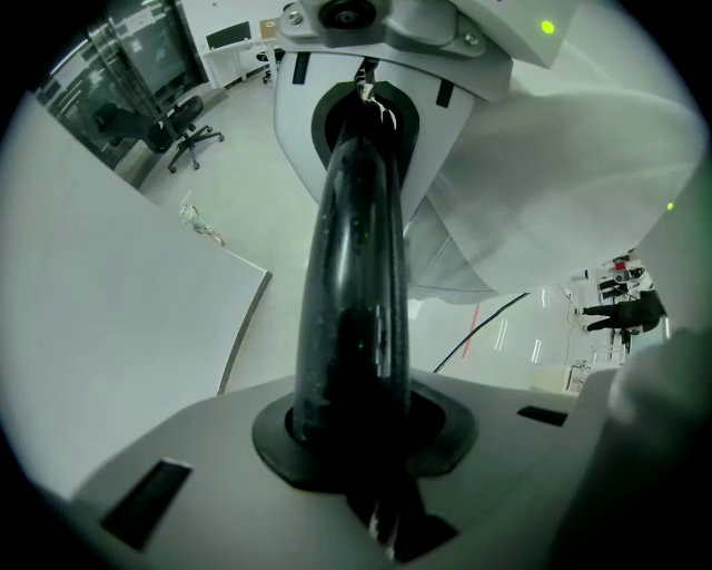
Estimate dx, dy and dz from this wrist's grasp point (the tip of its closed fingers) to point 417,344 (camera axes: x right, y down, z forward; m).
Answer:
(0.372, 0.366, 0.920)

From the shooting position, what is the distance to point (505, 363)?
1109mm

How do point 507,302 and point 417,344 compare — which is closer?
point 417,344

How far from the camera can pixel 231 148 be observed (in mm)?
1085

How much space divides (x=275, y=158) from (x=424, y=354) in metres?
1.882

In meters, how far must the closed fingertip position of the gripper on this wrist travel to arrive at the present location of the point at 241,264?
0.989

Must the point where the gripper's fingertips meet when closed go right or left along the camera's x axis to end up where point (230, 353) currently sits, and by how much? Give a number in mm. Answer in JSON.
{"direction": "left", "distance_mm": 734}

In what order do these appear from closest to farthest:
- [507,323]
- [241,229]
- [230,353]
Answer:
1. [230,353]
2. [241,229]
3. [507,323]

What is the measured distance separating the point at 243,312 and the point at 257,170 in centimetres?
111.0

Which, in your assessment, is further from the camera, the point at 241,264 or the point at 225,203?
the point at 225,203

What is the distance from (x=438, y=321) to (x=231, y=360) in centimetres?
135.2

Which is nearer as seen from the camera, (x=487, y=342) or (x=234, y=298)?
(x=234, y=298)

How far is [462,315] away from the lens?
44.43 inches

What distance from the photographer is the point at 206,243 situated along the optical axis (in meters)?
0.830

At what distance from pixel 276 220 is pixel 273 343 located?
0.793m

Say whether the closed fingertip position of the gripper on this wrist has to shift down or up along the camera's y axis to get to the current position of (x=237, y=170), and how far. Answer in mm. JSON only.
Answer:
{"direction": "up", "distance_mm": 956}

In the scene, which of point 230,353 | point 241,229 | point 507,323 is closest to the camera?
point 230,353

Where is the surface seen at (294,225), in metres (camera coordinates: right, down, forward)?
(-0.436, -0.369, 1.060)

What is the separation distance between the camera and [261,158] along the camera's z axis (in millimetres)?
1116

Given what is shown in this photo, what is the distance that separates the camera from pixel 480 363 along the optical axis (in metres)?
1.071

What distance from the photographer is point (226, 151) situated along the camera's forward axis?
1.071m

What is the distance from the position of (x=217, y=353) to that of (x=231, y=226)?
2.718 feet

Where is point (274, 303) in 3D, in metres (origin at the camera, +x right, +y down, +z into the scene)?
(-0.512, 0.139, 0.948)

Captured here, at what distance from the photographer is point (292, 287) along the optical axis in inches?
38.76

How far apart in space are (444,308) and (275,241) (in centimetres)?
124.2

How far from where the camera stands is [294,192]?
1106 mm

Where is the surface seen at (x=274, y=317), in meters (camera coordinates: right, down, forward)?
(-0.508, 0.224, 0.931)
